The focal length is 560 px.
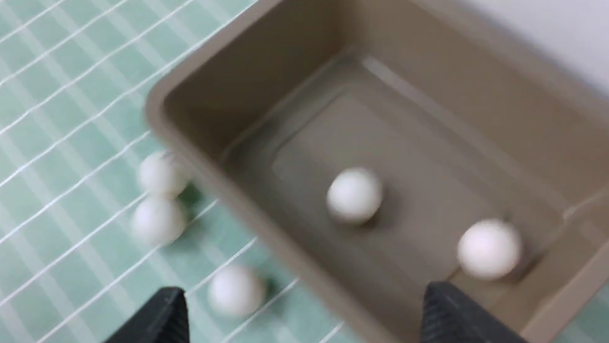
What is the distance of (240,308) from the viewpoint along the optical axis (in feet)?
1.313

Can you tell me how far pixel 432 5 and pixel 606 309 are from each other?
25.2 cm

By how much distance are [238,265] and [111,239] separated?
0.120 metres

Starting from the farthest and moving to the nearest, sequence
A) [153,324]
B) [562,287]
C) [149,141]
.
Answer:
[149,141] → [562,287] → [153,324]

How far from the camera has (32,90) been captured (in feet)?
1.747

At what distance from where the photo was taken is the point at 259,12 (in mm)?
435

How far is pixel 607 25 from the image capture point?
1.241 ft

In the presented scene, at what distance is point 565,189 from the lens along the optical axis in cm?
43.1

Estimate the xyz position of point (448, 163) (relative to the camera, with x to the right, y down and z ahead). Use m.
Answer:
(0.118, -0.007, 0.467)

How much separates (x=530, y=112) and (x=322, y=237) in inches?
7.04

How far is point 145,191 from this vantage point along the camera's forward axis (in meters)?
0.478

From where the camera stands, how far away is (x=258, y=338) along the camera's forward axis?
41.7 cm

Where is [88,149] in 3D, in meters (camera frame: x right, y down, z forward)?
(-0.194, -0.020, 0.501)

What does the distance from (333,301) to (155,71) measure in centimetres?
30.9

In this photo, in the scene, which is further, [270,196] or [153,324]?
[270,196]

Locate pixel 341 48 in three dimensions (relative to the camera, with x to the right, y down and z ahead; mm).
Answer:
(33, -113, 518)

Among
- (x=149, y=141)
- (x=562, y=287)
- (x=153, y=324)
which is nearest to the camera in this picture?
(x=153, y=324)

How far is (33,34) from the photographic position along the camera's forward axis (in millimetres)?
565

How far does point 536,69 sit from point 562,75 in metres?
0.017

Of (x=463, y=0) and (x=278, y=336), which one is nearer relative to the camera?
(x=278, y=336)

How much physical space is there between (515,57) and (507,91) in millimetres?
28

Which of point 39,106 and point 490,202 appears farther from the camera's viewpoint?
point 39,106

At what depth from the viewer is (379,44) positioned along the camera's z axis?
493 mm
